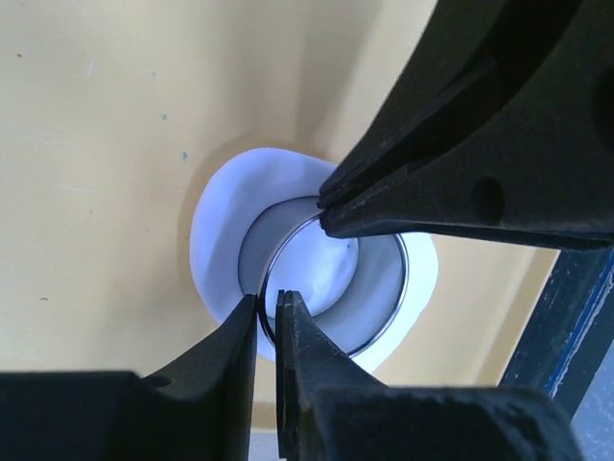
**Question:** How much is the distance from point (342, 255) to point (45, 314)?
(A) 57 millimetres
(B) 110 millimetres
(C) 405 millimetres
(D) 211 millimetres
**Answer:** B

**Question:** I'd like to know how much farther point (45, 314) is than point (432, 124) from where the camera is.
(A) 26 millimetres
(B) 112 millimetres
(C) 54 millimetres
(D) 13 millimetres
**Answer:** C

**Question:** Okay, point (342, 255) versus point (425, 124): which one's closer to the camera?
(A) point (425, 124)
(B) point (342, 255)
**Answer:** A

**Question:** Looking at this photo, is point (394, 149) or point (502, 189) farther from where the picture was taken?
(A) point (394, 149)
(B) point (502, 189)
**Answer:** A

